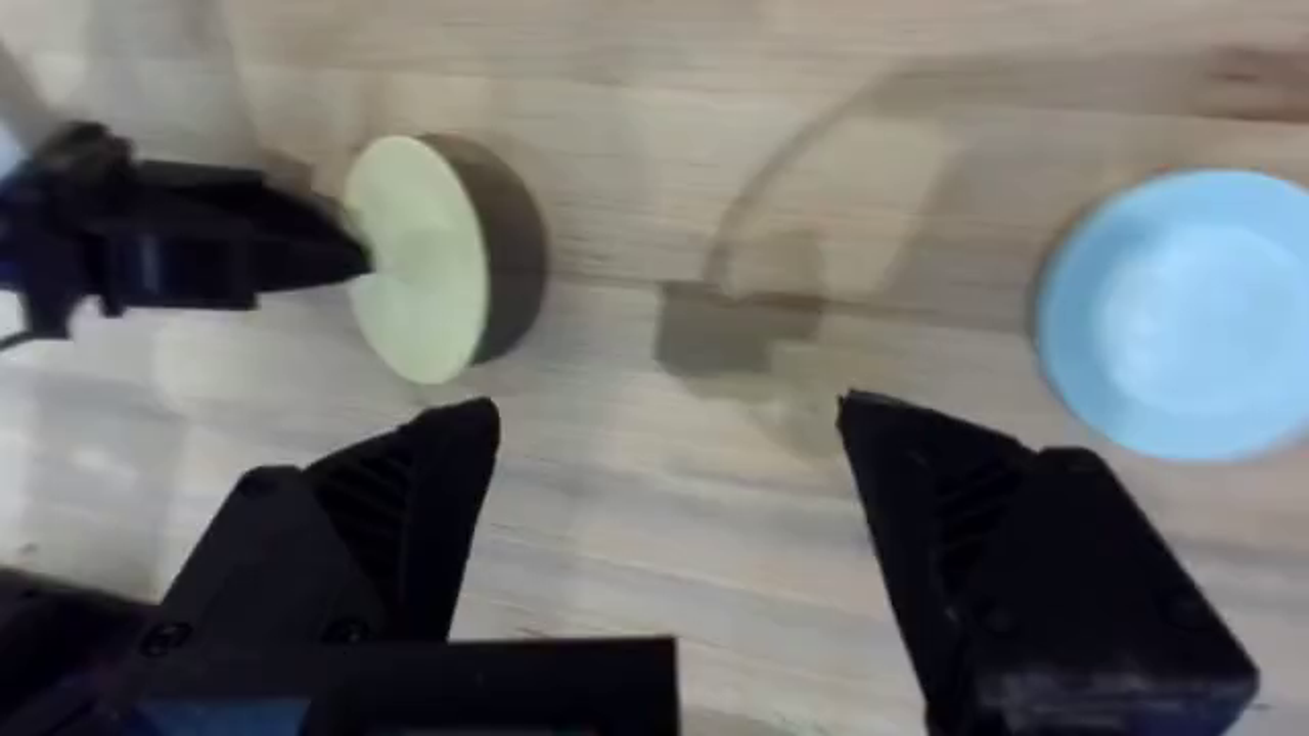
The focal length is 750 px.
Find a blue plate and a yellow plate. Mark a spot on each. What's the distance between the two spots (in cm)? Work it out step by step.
Blue plate: pixel (1185, 307), depth: about 29.6 cm
Yellow plate: pixel (420, 258), depth: about 34.6 cm
Offset in the image plane: about 32.0 cm
Depth offset = 34.6 - 29.6 = 5.0 cm
Straight-line distance = sqrt(offset in the image plane^2 + depth offset^2) = sqrt(32.0^2 + 5.0^2) = 32.4 cm
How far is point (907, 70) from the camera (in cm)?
30.5
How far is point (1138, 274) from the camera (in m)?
0.297
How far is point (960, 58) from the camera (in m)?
0.299
